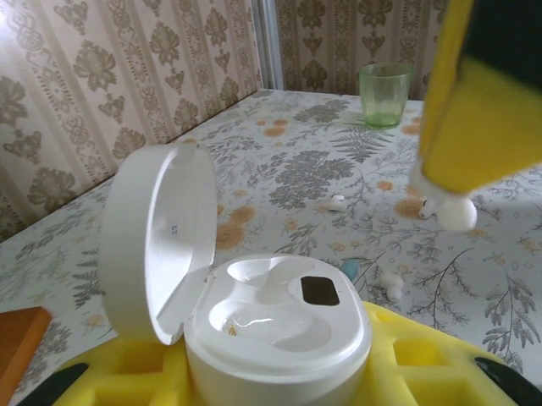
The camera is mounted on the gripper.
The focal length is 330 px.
Note to self: check how much farther pixel <24, 185> is from the camera than pixel <87, 289>.
Options: 0.241 m | 0.112 m
Answer: 0.112 m
Need depth of pixel <522, 66> from the camera.
Options: 0.072 m | 0.129 m | 0.231 m | 0.412 m
Answer: 0.072 m
By what amount is pixel <201, 131> deeper than pixel <254, 196>?
Options: 0.210 m | 0.101 m | 0.439 m
Answer: 0.210 m
At what distance from the camera does pixel <61, 106> appear?
Options: 0.470 m | 0.688 m | 0.321 m | 1.006 m
Answer: 0.470 m
Pixel <289, 237> — depth?
Options: 0.370 m | 0.632 m
Answer: 0.370 m
what is distance between pixel <289, 237> and pixel <522, 66>
Options: 0.561 m | 0.308 m
Answer: 0.308 m
How far off is pixel <87, 289> from pixel <24, 185>?
Options: 0.221 m | 1.090 m | 0.376 m | 0.640 m
Answer: 0.221 m
